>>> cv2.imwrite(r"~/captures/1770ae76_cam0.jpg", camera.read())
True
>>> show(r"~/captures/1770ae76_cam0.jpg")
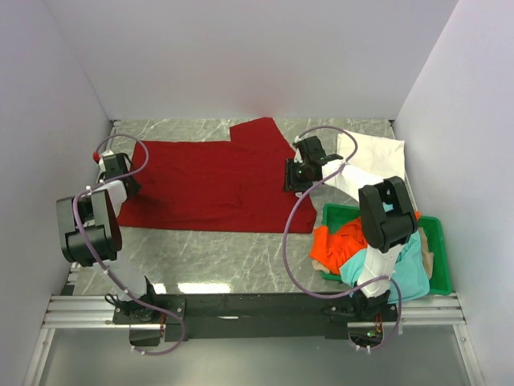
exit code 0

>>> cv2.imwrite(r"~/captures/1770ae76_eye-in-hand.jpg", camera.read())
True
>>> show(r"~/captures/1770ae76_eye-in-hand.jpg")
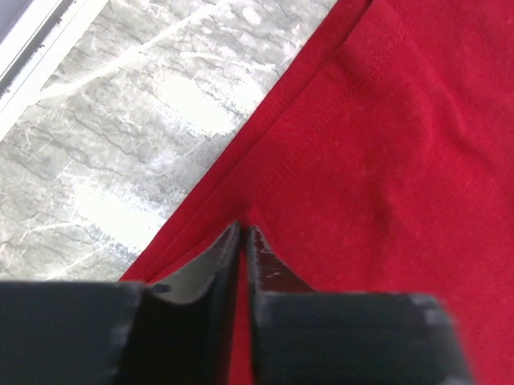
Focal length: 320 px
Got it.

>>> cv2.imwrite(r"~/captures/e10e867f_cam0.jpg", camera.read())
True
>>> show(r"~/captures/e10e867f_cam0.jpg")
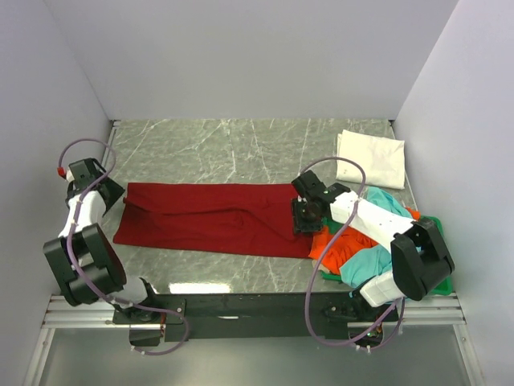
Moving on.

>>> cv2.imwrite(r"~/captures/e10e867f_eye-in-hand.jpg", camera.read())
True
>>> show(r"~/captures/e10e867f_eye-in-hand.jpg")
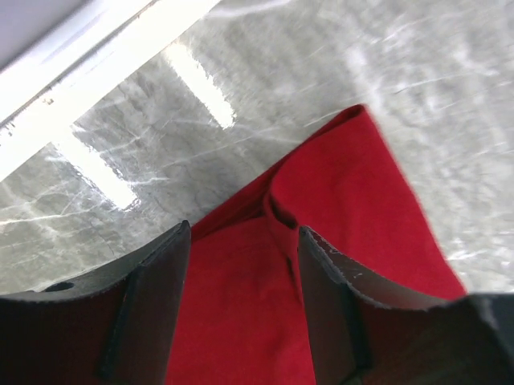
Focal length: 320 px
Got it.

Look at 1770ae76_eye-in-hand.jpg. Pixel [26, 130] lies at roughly 149 millimeters from the camera.
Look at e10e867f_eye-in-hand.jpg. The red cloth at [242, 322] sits 238 millimeters from the camera.
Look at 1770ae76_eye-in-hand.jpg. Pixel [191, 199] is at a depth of 162 millimeters.
